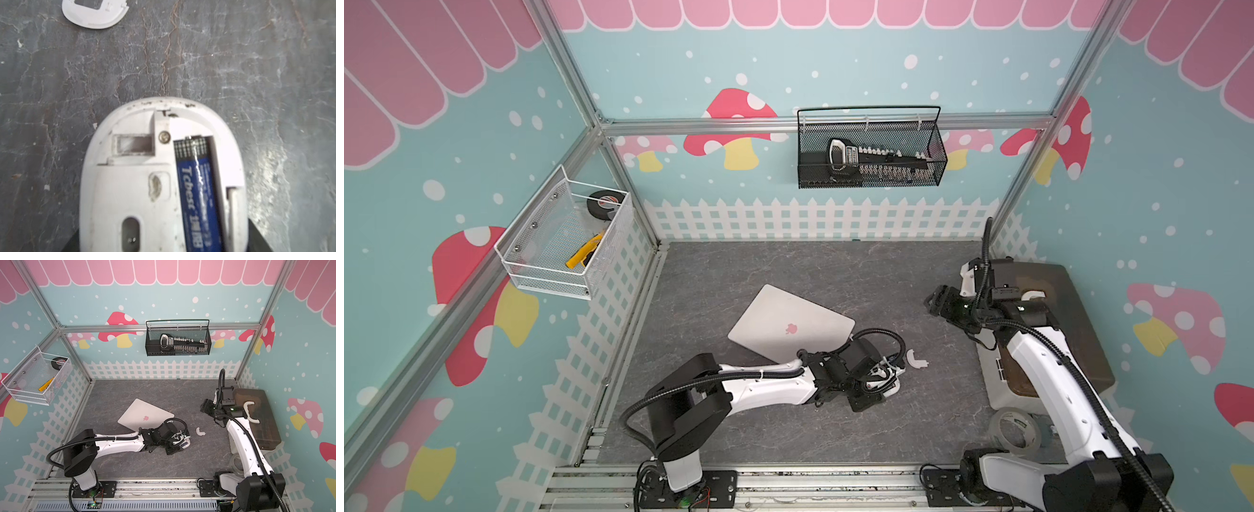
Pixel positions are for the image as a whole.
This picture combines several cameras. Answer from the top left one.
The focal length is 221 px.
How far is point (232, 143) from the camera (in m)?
0.074
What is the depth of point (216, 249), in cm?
6.7
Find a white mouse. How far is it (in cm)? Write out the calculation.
Pixel: (135, 192)
Edges: (79, 205), (247, 205)
Span in pixels = 247 - 79 = 168 px
Physical span ≈ 5.3 cm
Distance from the camera = focal length * physical span / span in pixels = 221 * 5.3 / 168 = 7.0 cm
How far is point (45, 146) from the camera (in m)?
0.165
